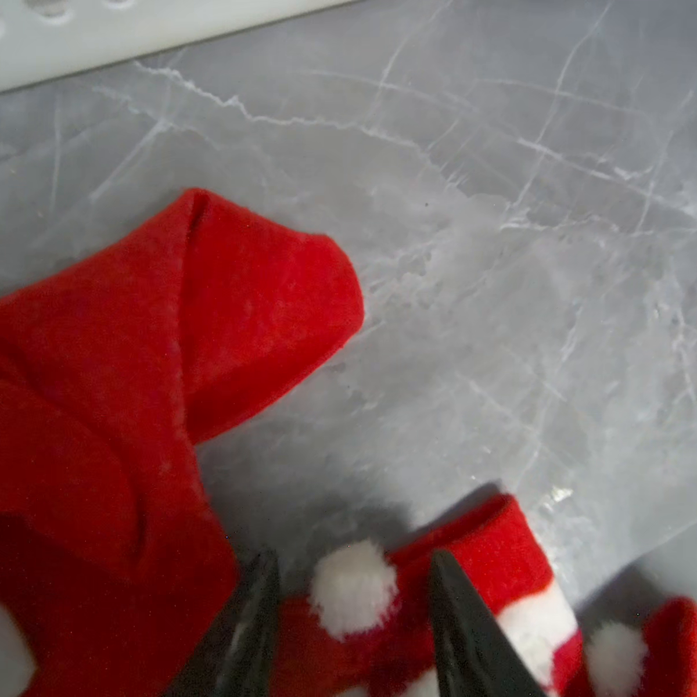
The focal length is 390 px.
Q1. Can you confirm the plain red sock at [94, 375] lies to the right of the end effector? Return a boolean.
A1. false

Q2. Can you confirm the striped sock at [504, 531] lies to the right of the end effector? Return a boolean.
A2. true

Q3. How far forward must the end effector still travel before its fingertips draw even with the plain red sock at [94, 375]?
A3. 0.9 centimeters

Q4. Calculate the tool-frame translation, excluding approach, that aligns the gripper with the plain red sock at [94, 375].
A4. left by 5.6 centimeters and up by 4.6 centimeters

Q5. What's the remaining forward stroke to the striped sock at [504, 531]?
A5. 0.6 centimeters

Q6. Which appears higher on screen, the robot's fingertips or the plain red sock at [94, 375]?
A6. the plain red sock at [94, 375]

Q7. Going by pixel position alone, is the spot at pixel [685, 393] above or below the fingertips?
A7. above

